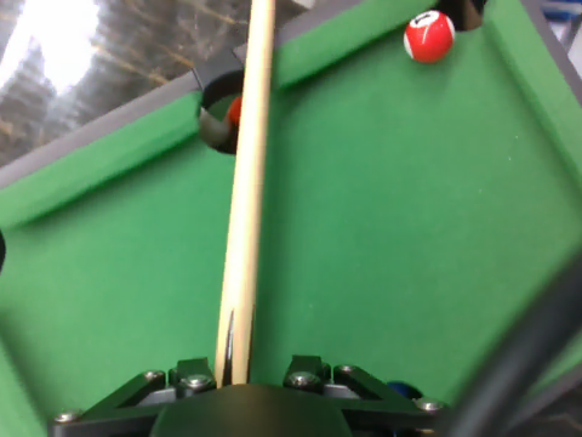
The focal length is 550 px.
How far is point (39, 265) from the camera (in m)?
0.270
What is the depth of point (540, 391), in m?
0.267
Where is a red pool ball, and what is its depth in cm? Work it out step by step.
Location: (429, 34)
Opposite edges: (404, 37), (454, 37)
Size in pixels = 454 - 404 = 50 px
Physical size ~ 2.5 cm
Distance = focal length * physical size / size in pixels = 550 * 2.5 / 50 = 27.5 cm
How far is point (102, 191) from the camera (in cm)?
27.6
